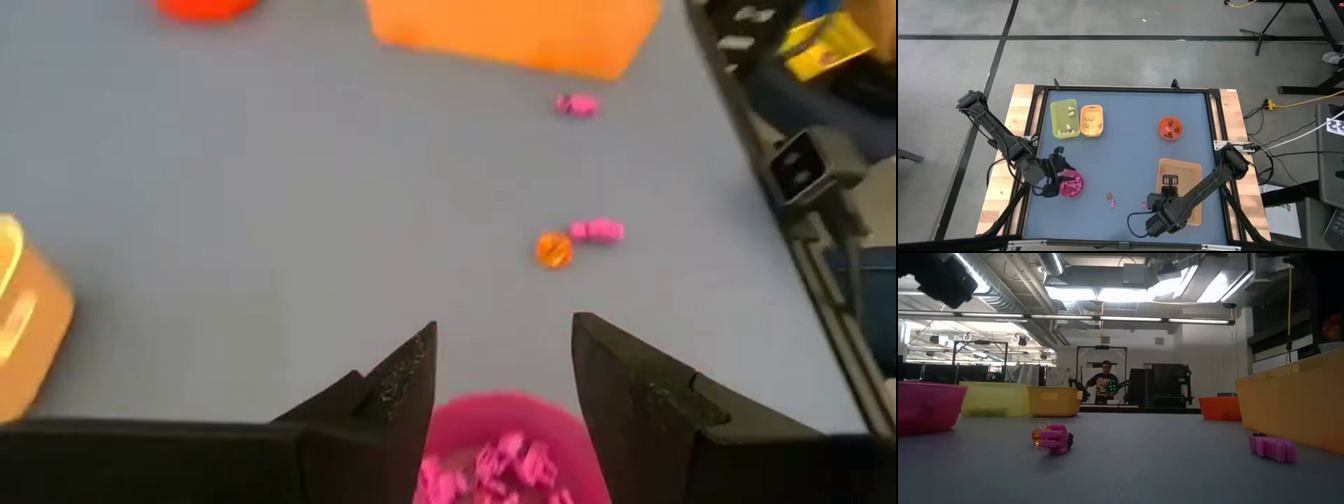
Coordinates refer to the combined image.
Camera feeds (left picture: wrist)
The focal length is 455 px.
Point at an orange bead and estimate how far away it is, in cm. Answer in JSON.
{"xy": [552, 251], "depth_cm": 29.9}
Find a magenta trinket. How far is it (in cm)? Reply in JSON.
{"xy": [597, 230], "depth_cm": 30.3}
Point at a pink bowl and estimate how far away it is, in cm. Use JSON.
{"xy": [507, 419], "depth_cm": 21.6}
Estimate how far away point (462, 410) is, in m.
0.209
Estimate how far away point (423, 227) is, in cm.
31.0
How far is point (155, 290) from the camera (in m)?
0.270
